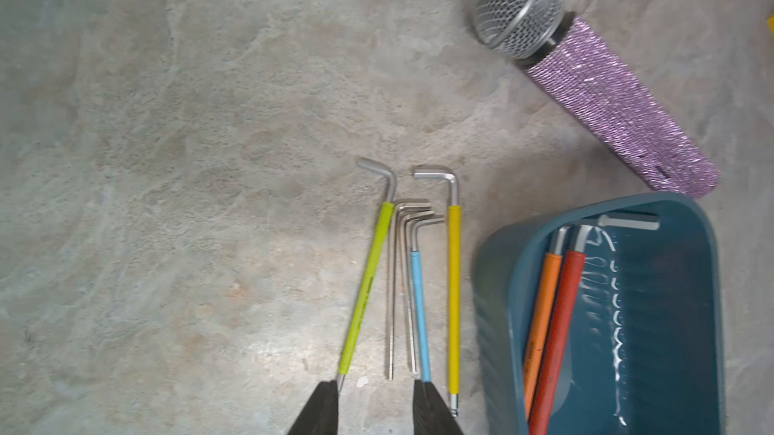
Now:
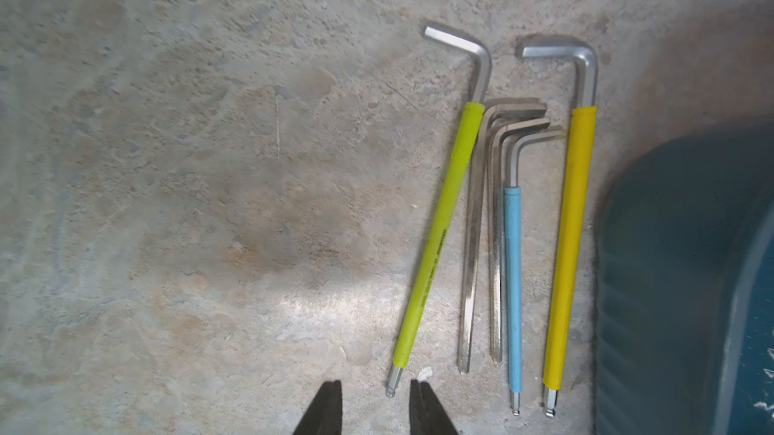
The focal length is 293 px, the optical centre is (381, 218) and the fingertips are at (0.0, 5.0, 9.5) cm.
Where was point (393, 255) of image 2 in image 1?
[340, 293]
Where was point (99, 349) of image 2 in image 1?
[130, 358]
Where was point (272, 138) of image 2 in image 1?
[264, 219]
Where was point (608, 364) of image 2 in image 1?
[488, 375]
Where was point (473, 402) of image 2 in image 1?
[398, 406]
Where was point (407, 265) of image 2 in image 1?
[349, 301]
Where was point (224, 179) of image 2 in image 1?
[232, 243]
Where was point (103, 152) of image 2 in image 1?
[158, 225]
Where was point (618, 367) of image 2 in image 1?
[490, 372]
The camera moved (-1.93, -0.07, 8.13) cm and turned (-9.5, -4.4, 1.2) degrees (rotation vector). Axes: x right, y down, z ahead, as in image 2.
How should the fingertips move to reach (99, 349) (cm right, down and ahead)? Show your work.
Same point in image 1: (130, 358)
Lens distortion: small
Corrected for the turn = (130, 358) rotated by (9.5, 4.4, -1.2) degrees = (182, 301)
Disparity in x = 182 - 99 = 83 px
Pixels from centre = 182 - 381 = -199 px
Depth = (focal length * move right - pixels from centre * move ahead) / disparity = (293 * (-1.93) - (-199) * 8.13) / 83 = (-565.49 - (-1617.87)) / 83 = 1052.38 / 83 = 12.7 cm
Right of the camera: about -12.3 cm
Down from the camera: about 5.4 cm
Offset = (right, down, depth) - fingertips = (-12.3, 5.4, 12.7) - (0.0, 5.0, 9.5) = (-12.3, 0.4, 3.2) cm
Would the fingertips close on that exact spot? no
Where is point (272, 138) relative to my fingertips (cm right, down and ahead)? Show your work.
Same point in image 1: (264, 219)
Lens distortion: small, but non-square pixels can throw off triangulation
Depth: about 12.0 cm
Right of the camera: about -4.5 cm
Down from the camera: about -3.1 cm
Offset = (right, down, depth) - fingertips = (-4.5, -3.1, 12.0) - (0.0, 5.0, 9.5) = (-4.5, -8.1, 2.5) cm
Would the fingertips close on that exact spot? no
